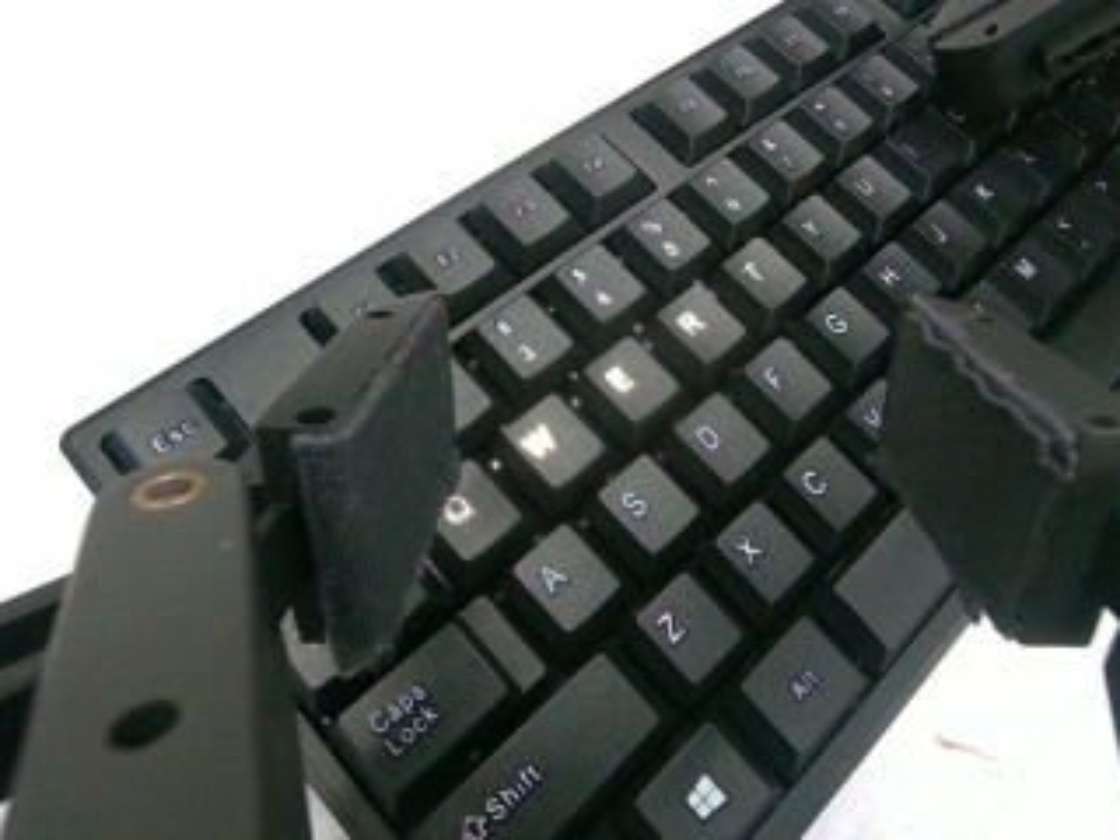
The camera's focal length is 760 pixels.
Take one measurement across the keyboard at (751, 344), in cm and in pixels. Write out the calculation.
Actual span ≈ 13.1 cm
Edges: (605, 106), (943, 654)
Span in pixels = √((943 - 605)² + (654 - 106)²) = 644 px
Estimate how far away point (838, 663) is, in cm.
12.5
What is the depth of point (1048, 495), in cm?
7.7
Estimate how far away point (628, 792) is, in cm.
11.4
